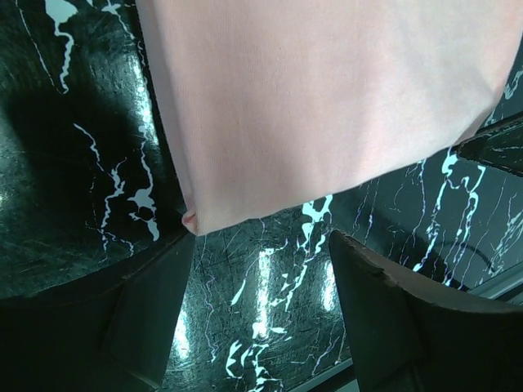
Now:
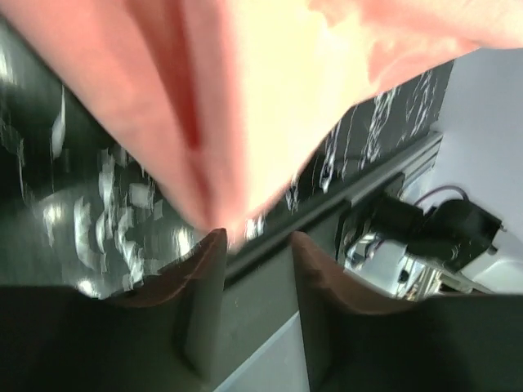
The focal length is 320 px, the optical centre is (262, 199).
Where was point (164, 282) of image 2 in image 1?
on the gripper
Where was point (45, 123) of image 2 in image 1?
[232, 286]
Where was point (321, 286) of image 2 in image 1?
on the gripper
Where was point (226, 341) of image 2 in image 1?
out of view
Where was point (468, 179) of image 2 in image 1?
out of view
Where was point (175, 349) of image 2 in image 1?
on the gripper
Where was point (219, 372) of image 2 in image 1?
out of view
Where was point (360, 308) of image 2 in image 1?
on the gripper
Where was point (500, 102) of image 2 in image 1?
out of view
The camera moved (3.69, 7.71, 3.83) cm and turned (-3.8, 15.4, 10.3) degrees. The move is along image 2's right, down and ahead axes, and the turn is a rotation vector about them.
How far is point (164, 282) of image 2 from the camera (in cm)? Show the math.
In image 1: it moves with the camera, so can't triangulate
Depth by eye ~ 8.5 cm
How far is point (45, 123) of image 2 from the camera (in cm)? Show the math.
In image 1: (232, 286)
Lens distortion: small
Without the rotation = (232, 286) rotated by (3.8, -15.4, -10.3) degrees = (158, 280)
Shift in y = 280 - 123 = 157 px
Pixels from centre = 280 - 199 = 81 px
Depth = (focal length * move down - pixels from centre * move ahead) / shift = (320 * 7.71 - 81 * 3.83) / 157 = (2467.2 - 310.23) / 157 = 2156.97 / 157 = 13.7 cm
